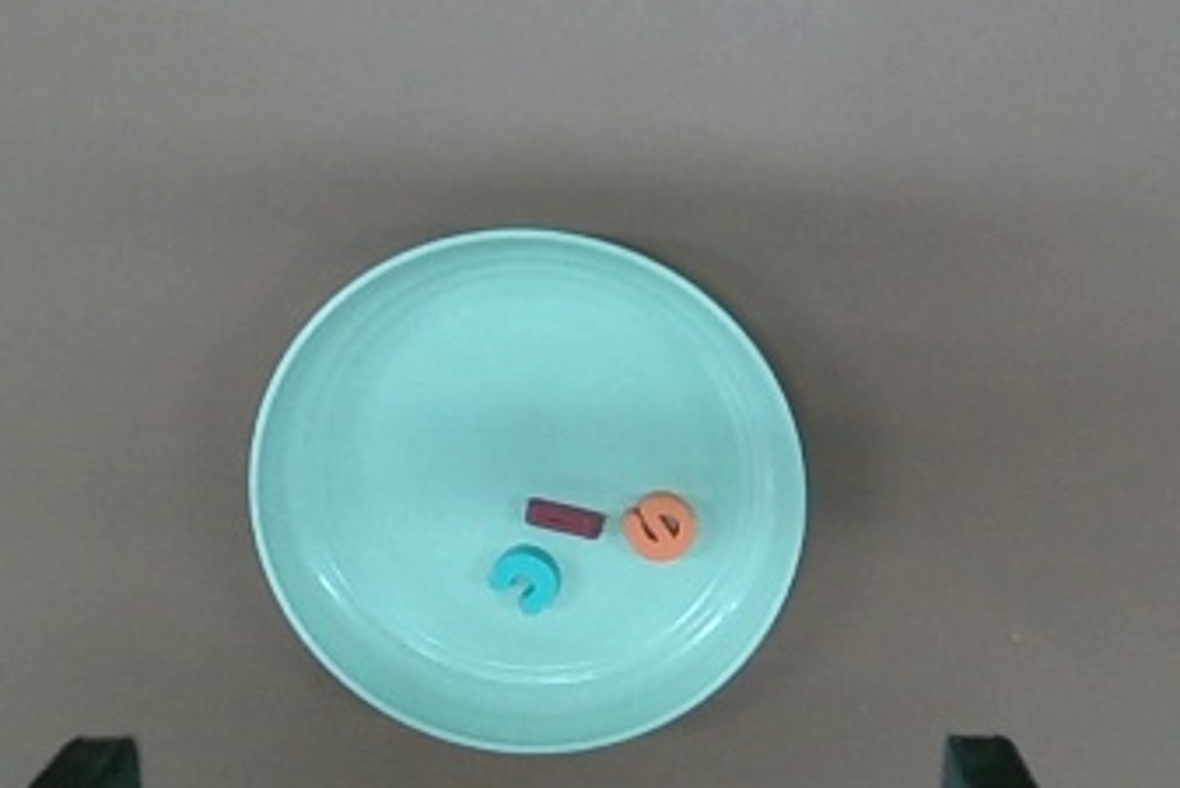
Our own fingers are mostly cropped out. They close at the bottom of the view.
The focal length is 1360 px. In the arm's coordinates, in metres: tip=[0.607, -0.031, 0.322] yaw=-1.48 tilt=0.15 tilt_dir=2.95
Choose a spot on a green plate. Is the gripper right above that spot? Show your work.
Green plate: at (498, 369)
Where the gripper would land: (639, 214)
Gap right in the image ≈ -0.052 m
Gap up in the image ≈ -0.054 m
Image right, in the arm's axes = (cos(yaw), sin(yaw)) = (cos(-1.48), sin(-1.48)) = (0.091, -0.996)
Image up, in the arm's axes = (-sin(yaw), cos(yaw)) = (0.996, 0.091)
Move = gap right · image right + gap up · image up = -0.052 · (0.091, -0.996) + (-0.054) · (0.996, 0.091) = (-0.059, 0.047) m
Target = tip + move = (0.607, -0.031) + (-0.059, 0.047) = (0.548, 0.016) m
Length of the move = √((-0.059)² + 0.047²) = 0.075 m
Lined up (within 0.02 m)? 0.075 ≥ 0.02, so no
